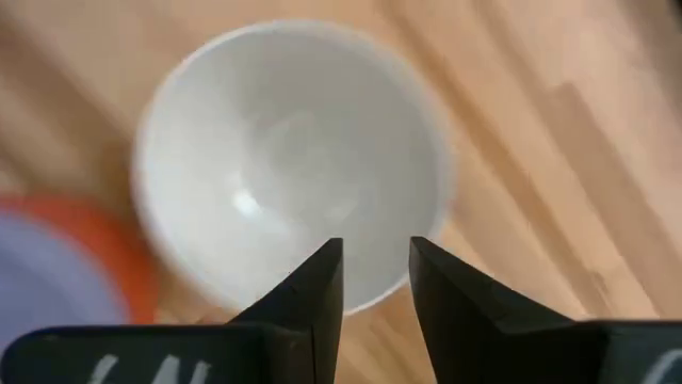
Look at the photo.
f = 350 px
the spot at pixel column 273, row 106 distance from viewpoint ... 23.1 cm.
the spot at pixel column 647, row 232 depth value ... 25.5 cm.
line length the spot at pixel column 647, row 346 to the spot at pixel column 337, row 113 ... 20.9 cm.
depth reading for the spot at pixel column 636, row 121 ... 23.2 cm.
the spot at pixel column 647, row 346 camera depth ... 3.6 cm.
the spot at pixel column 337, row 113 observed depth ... 23.0 cm.
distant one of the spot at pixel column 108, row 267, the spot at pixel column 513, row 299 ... The spot at pixel column 108, row 267.
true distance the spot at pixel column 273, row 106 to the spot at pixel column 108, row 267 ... 13.8 cm.
